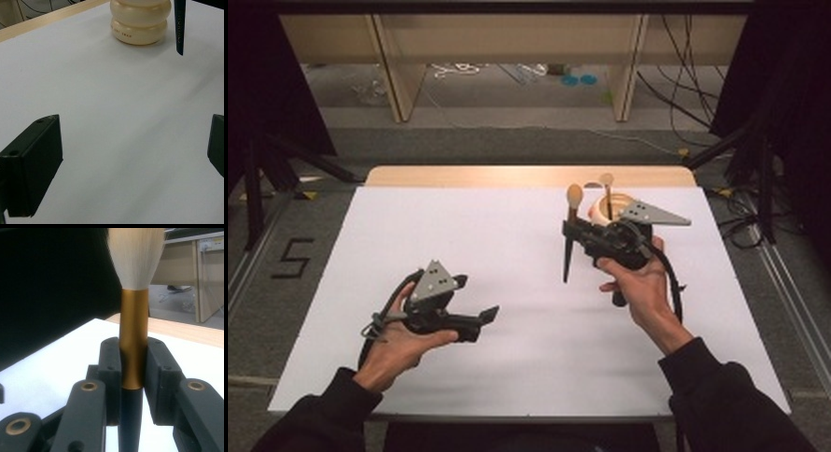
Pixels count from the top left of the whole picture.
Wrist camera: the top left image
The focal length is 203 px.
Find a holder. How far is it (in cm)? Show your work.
Pixel: (140, 20)
Opposite edges: (111, 22), (166, 22)
Span in the image = 166 - 111 = 55 px
True span ~ 9.4 cm
Depth = focal length * true span / span in the image = 203 * 9.4 / 55 = 34.7 cm
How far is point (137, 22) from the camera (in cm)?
32.1
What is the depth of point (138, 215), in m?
0.174
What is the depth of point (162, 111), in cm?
25.5
